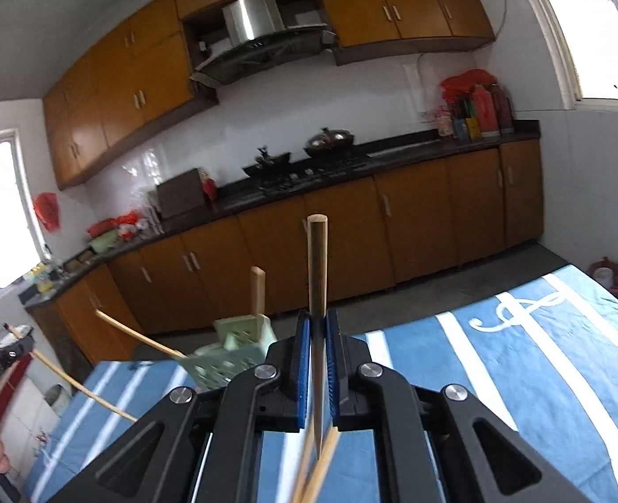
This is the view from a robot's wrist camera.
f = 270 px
Please tell me the depth of the spot at (312, 57) as seen from the camera. Answer in centimeters. Just the number.
156
So how far is the spot at (332, 84) from the spot at (523, 161) (centimeters)? Just the number.
135
What's the distance from my viewpoint to the spot at (332, 84) (centimeters)? Just the number.
163
Please compare the spot at (520, 344) and the spot at (171, 276) and say which is nearer to the camera.
spot at (520, 344)
Find the depth of the spot at (523, 161). Answer in centimeters. Just the number.
120
Need depth of the spot at (464, 381) from the camera. Answer in centimeters. Just the number.
30
Could you estimate how far the spot at (400, 61) is from the camera (centimeters)? Just the number.
153
